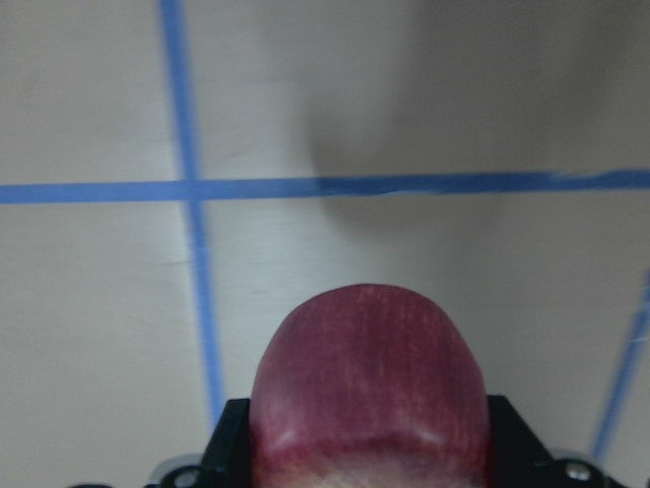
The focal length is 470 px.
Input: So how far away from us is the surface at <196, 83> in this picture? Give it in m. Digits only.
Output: 0.206
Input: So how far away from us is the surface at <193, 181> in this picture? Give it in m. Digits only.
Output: 0.225
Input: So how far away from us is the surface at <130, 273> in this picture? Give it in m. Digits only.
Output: 0.247
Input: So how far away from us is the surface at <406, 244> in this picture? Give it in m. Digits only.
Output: 0.236
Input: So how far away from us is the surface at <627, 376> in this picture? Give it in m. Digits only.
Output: 0.268
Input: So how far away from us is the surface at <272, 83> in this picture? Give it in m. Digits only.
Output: 0.205
